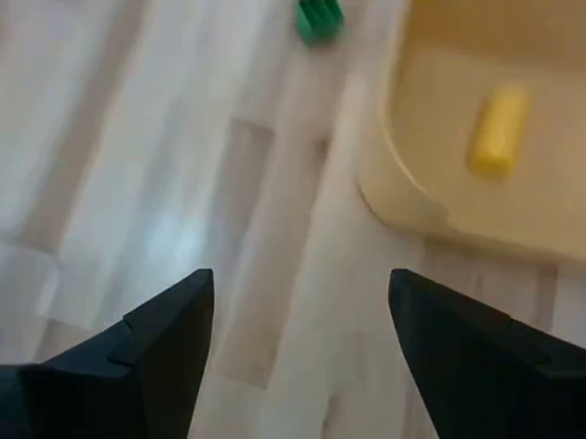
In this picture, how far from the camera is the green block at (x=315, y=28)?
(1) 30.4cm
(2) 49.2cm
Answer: 1
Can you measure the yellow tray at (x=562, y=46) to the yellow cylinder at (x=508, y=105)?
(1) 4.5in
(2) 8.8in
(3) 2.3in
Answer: 3
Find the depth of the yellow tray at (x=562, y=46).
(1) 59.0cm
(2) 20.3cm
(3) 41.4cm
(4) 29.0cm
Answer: 4
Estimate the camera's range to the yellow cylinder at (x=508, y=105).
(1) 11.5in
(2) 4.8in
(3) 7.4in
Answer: 1
